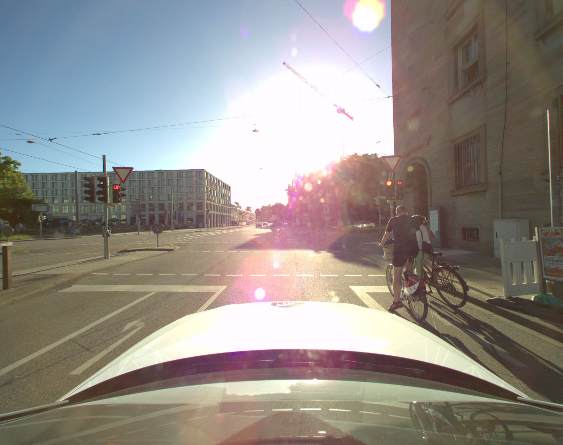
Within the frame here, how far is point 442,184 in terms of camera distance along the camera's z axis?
10075mm

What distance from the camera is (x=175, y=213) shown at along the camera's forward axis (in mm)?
76253

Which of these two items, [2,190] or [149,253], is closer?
[149,253]

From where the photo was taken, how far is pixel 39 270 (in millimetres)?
6951

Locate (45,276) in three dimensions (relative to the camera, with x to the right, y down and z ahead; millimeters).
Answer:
(-6906, 1578, 6058)

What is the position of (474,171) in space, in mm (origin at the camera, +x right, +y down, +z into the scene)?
(7563, -1967, 8443)

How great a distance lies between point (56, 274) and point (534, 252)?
38.4 feet

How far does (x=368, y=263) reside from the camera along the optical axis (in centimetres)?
787

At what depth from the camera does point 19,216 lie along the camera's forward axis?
36.9 meters

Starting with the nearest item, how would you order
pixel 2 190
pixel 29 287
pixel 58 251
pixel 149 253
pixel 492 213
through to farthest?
pixel 29 287 < pixel 492 213 < pixel 149 253 < pixel 58 251 < pixel 2 190

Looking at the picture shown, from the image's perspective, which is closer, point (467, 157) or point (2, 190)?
point (467, 157)

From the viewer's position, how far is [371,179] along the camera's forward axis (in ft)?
143

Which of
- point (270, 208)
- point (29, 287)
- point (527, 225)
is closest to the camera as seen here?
point (29, 287)

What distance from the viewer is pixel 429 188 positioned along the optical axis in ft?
35.9

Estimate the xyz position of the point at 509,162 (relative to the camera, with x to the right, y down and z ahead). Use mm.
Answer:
(7494, -1948, 7057)

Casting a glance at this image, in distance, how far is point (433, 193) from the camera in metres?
10.8

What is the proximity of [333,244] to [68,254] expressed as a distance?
50.3ft

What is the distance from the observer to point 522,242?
3.71m

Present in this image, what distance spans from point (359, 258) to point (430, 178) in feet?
19.4

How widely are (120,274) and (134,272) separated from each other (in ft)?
1.25

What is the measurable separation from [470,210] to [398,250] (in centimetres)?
753

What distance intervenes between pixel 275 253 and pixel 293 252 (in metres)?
0.98

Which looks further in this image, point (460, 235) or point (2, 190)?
point (2, 190)
